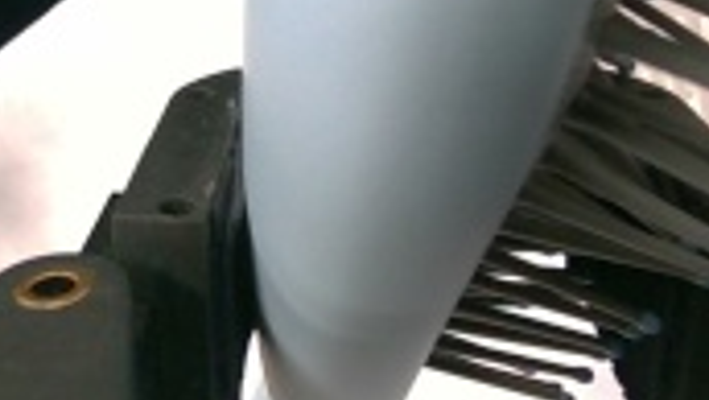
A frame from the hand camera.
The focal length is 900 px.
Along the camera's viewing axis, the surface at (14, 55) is 0.532 m out.
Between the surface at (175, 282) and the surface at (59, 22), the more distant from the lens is the surface at (59, 22).
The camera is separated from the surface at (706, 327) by 0.081 m.
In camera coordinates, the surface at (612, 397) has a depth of 0.266 m.
